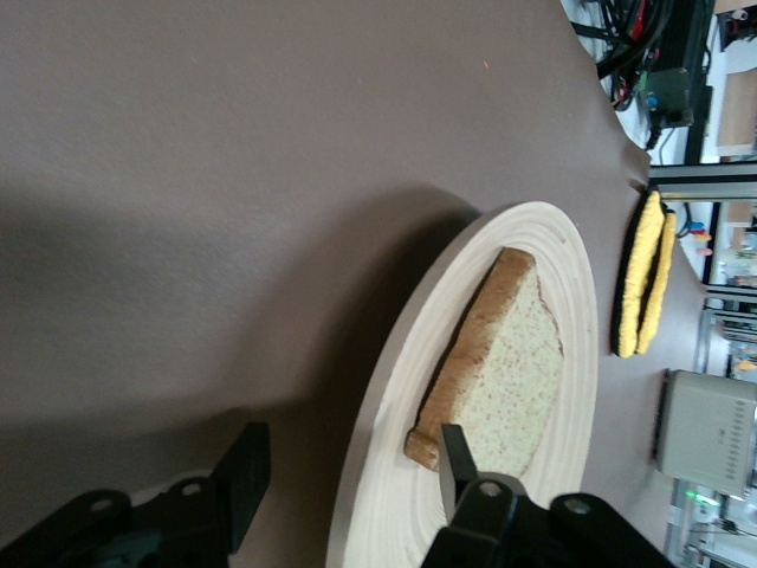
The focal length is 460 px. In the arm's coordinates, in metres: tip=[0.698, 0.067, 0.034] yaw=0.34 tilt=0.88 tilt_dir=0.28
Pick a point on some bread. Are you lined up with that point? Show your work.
Bread: at (495, 387)
Going straight down, the gripper lands at: (353, 462)
Gap right in the image ≈ 0.109 m
Gap up in the image ≈ -0.004 m
Image right, in the arm's axes = (cos(yaw), sin(yaw)) = (cos(0.34), sin(0.34)) = (0.943, 0.333)
Image up, in the arm's axes = (-sin(yaw), cos(yaw)) = (-0.333, 0.943)
Move = gap right · image right + gap up · image up = 0.109 · (0.943, 0.333) + (-0.004) · (-0.333, 0.943) = (0.104, 0.033) m
New position = tip + move = (0.698, 0.067) + (0.104, 0.033) = (0.802, 0.100) m
Length of the move = √(0.104² + 0.033²) = 0.109 m
Lined up (within 0.02 m)? 0.109 ≥ 0.02, so no
